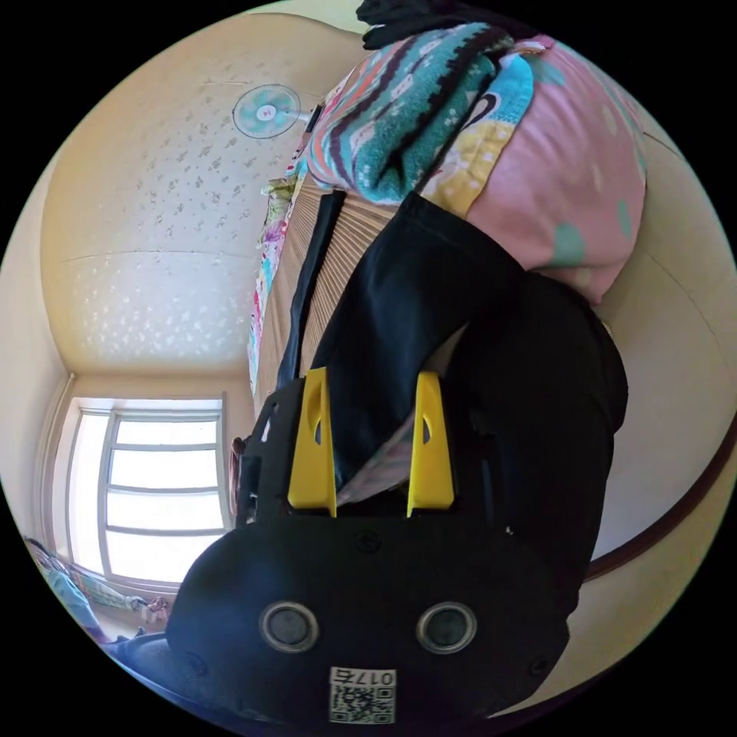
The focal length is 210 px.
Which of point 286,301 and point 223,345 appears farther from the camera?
point 223,345

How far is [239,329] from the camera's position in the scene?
5.804 feet

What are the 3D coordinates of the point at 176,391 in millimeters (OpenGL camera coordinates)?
(-2001, -167, -1682)

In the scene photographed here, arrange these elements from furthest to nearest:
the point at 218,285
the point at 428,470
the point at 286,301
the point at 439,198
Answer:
the point at 218,285 > the point at 286,301 > the point at 439,198 > the point at 428,470

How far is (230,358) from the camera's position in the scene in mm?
1961

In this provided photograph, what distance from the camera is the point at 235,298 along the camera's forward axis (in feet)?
5.046

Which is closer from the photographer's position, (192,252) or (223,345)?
(192,252)

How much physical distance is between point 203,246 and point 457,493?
1.900m

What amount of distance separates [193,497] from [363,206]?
2246 millimetres

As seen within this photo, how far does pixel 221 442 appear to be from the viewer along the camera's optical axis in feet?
5.394

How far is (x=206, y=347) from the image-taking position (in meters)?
1.746

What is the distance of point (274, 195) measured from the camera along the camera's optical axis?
2.593 ft

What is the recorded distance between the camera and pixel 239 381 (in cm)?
201.8

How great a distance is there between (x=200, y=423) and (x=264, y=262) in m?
1.710

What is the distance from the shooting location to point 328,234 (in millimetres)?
341

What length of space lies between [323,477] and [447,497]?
1.60 inches

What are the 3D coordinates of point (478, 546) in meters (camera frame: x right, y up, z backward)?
(0.028, -0.044, -0.041)

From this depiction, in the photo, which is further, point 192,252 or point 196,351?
point 196,351

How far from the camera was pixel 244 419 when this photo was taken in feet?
6.004

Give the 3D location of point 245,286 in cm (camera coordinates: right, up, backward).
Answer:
(-102.3, 72.2, -150.1)

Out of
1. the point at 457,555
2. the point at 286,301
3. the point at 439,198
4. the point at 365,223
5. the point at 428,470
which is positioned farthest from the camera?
the point at 286,301

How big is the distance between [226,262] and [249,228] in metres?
0.315

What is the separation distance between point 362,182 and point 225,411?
2245mm
